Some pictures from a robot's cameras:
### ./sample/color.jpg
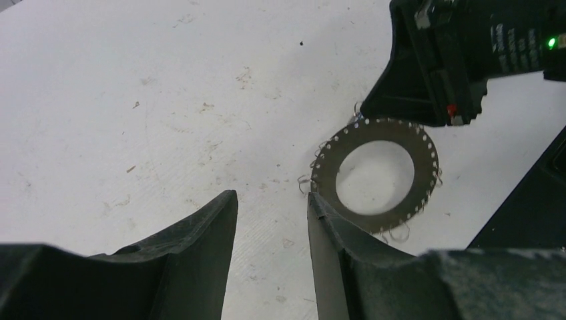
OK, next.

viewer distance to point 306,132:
378 mm.
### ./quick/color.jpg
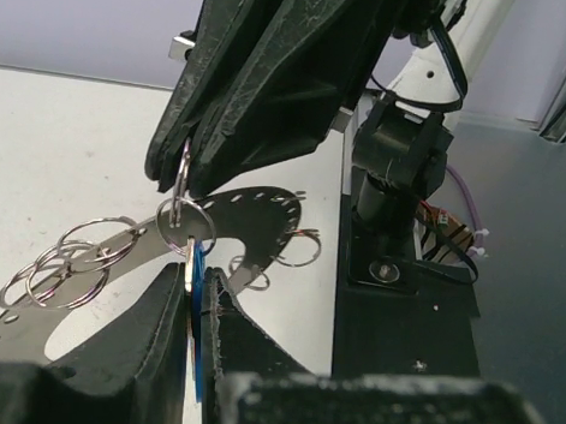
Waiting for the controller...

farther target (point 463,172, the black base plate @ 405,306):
Point 463,172.
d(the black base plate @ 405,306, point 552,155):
391 mm.
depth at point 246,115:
146 mm.
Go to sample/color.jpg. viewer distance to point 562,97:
397 mm.
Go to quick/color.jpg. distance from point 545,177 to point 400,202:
282 mm.
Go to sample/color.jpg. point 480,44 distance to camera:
163 mm.
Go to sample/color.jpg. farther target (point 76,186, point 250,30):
Point 250,30.
